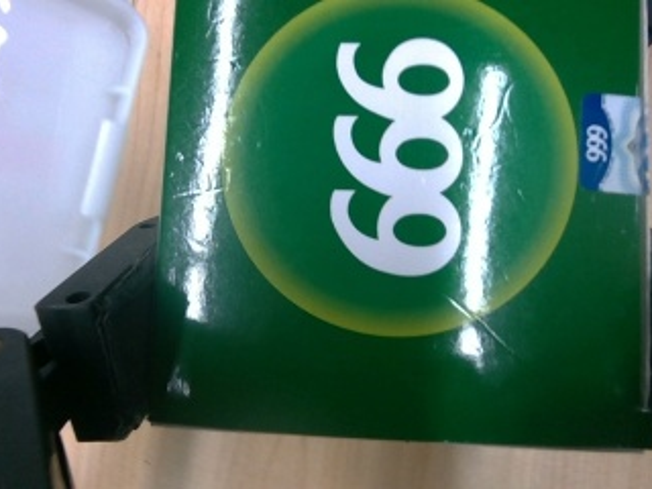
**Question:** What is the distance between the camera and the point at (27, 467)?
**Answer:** 4.8 cm

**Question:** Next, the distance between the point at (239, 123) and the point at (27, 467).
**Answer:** 4.9 cm

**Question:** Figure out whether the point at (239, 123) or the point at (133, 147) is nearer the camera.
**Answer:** the point at (239, 123)

